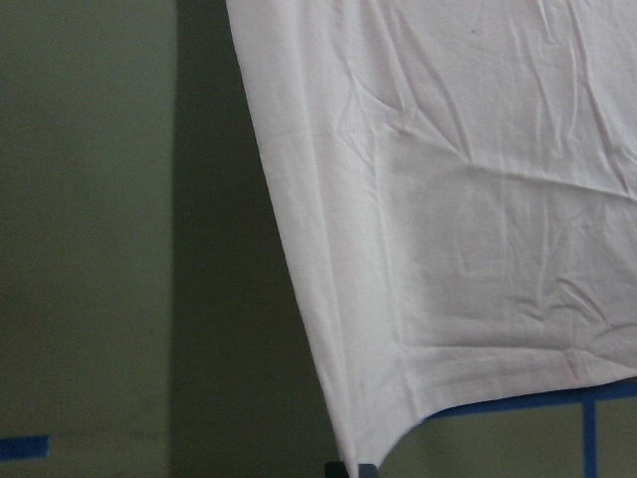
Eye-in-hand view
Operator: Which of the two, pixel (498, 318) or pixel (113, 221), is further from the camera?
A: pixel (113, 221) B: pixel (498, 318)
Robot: B
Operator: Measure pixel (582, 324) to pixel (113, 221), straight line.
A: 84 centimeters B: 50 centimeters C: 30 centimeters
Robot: C
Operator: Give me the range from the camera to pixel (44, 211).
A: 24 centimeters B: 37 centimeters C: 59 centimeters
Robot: A
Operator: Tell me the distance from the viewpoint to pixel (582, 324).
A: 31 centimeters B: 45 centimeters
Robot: A
